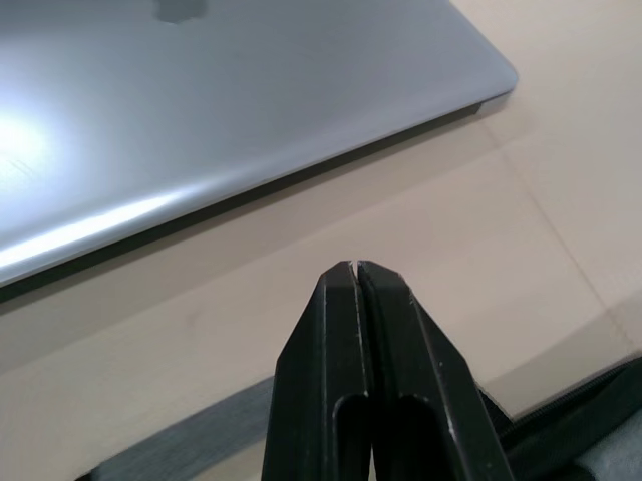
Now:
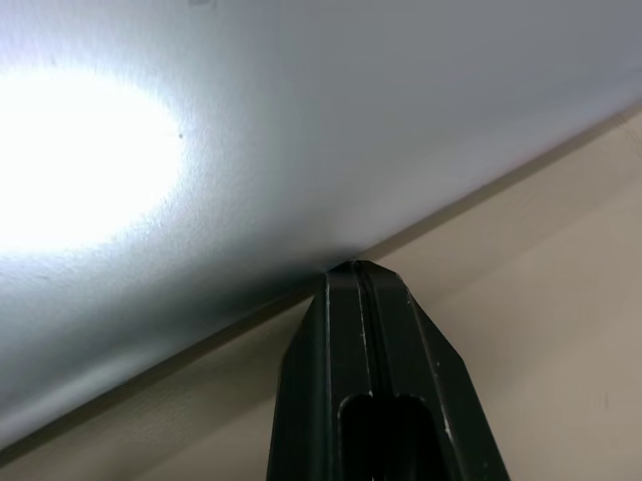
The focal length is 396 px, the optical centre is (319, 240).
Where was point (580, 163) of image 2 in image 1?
[452, 147]
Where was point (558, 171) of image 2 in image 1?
[437, 150]
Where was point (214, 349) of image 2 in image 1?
[225, 222]
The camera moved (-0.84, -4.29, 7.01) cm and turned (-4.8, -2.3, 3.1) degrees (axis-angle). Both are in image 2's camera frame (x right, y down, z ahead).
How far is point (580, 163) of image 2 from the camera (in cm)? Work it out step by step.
Same point in image 1: (452, 147)
Lens distortion: small
With the camera's turn undone = (452, 147) rotated by (4.8, 2.3, -3.1) degrees = (467, 102)
Disparity in x = 467 − 580 = -113 px
Pixels from centre = 467 − 319 = 148 px
Depth = (focal length × move right − pixels from centre × move ahead) ÷ disparity = (396 × (-0.84) − 148 × 7.01) ÷ (-113) = (-332.64 − 1037.48) ÷ (-113) = -1370.12 ÷ (-113) = 12.1 cm
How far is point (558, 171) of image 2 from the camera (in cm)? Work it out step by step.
Same point in image 1: (437, 150)
Lens distortion: small
With the camera's turn undone = (437, 150) rotated by (4.8, 2.3, -3.1) degrees = (451, 106)
Disparity in x = 451 − 558 = -107 px
Pixels from centre = 451 − 319 = 132 px
Depth = (focal length × move right − pixels from centre × move ahead) ÷ disparity = (396 × (-0.84) − 132 × 7.01) ÷ (-107) = (-332.64 − 925.32) ÷ (-107) = -1257.96 ÷ (-107) = 11.8 cm
